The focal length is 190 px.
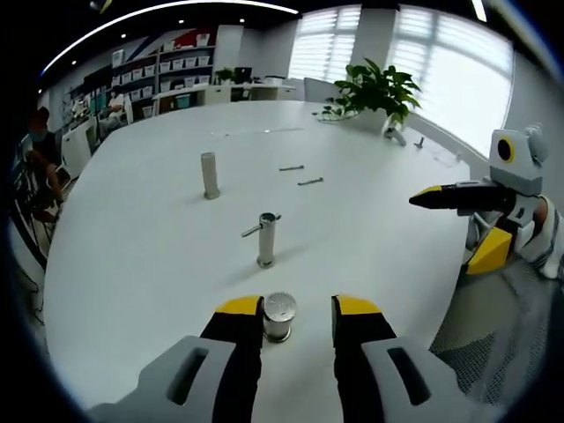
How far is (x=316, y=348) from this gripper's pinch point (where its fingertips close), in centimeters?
6.0

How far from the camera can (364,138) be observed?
2.049 ft

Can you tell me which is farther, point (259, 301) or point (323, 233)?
point (323, 233)

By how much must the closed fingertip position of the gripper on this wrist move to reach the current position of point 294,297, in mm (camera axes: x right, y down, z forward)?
(-4, 19, 51)

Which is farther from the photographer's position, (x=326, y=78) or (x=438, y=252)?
(x=326, y=78)

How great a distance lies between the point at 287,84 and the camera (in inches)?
136.57

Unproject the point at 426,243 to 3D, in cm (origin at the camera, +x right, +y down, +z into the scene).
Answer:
(21.4, 4.5, 25.0)

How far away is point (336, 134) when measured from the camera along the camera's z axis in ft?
1.925

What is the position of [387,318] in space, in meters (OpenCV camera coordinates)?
(0.097, 0.107, 0.158)

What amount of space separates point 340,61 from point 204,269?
3.542 metres

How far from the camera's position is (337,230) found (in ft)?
0.795

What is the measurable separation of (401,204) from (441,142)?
2.175 m

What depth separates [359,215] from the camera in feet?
0.897

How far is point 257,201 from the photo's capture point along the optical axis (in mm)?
261

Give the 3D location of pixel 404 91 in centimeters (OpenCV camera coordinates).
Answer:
(48.3, -55.4, 58.7)

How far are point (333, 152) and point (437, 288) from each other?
15.20 inches

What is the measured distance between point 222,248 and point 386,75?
0.935m

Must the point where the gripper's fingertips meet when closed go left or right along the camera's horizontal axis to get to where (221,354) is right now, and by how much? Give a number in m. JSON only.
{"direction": "left", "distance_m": 0.031}

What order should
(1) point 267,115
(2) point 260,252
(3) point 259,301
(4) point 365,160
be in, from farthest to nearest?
1. (1) point 267,115
2. (4) point 365,160
3. (2) point 260,252
4. (3) point 259,301

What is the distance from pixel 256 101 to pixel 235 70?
9.337 feet

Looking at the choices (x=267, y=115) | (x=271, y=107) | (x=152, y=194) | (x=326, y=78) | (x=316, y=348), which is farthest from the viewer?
(x=326, y=78)

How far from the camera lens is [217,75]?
232.9 cm

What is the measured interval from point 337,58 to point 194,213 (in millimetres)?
3541

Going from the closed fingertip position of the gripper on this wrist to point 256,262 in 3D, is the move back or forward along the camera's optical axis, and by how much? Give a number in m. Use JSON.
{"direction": "forward", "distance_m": 0.074}

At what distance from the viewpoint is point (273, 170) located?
332 mm

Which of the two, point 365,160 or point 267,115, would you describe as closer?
point 365,160

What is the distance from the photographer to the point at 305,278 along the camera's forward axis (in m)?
0.184
